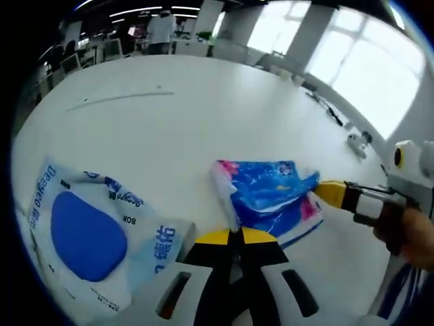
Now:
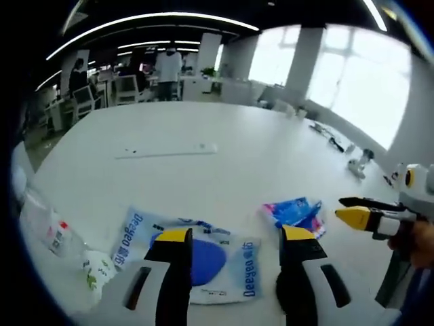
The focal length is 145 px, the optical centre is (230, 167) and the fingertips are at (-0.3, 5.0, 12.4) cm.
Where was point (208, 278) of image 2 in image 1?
[100, 274]
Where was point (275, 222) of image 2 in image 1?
[232, 193]
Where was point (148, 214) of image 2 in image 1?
[61, 167]
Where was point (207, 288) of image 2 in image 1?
[96, 290]
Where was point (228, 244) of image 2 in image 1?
[133, 223]
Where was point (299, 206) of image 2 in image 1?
[283, 173]
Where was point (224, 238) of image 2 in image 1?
[128, 212]
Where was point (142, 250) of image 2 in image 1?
[48, 213]
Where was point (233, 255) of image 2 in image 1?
[139, 247]
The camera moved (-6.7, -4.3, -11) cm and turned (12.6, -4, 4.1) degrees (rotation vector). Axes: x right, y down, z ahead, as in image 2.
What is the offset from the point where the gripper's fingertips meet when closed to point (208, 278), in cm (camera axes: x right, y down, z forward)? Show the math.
Match in image 1: (100, 274)
Lens distortion: too large to triangulate
Depth by eye ≈ 14.8 cm
Right of the camera ≈ -2.9 cm
Down from the camera ≈ 14.5 cm
From the fingertips = (right, down, depth) - fingertips = (-2.9, 14.5, 14.8) - (-0.3, 5.0, 12.4) = (-2.6, 9.5, 2.4) cm
Between the fingers? no
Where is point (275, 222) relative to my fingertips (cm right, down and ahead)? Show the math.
Match in image 1: (232, 193)
Lens distortion: too large to triangulate
Depth by eye ≈ 21.7 cm
Right of the camera ≈ 7.4 cm
Down from the camera ≈ 9.0 cm
From the fingertips = (right, down, depth) - fingertips = (7.4, 9.0, 21.7) - (-0.3, 5.0, 12.4) = (7.7, 4.0, 9.3) cm
Between the fingers? no
